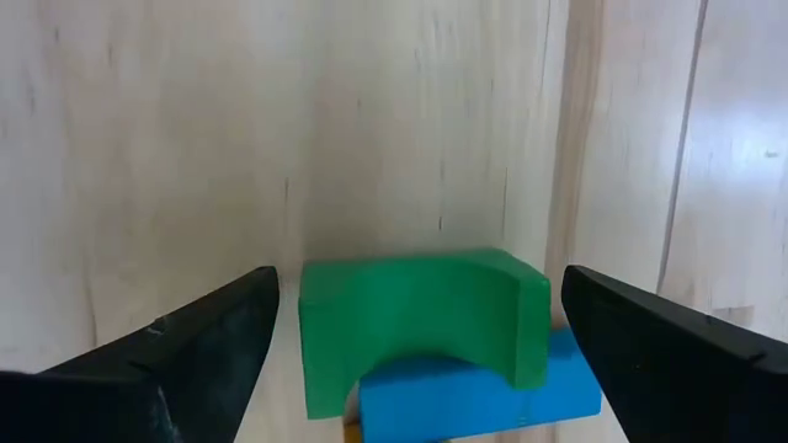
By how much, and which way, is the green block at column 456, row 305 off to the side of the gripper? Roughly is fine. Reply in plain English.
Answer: Looks like 7 mm right.
